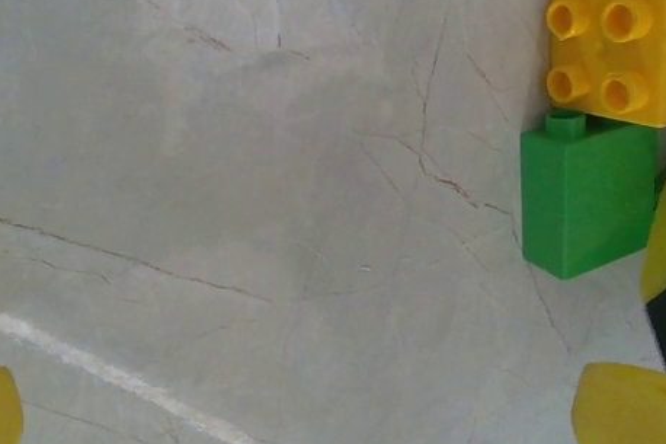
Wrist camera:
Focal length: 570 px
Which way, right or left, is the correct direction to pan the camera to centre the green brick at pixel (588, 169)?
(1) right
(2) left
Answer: (1) right
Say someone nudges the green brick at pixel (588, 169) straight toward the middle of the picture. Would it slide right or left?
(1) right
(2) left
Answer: (2) left
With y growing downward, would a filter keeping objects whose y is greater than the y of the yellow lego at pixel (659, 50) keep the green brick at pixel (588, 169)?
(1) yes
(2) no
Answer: (1) yes
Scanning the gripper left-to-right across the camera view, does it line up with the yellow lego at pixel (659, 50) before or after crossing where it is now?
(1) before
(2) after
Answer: (2) after
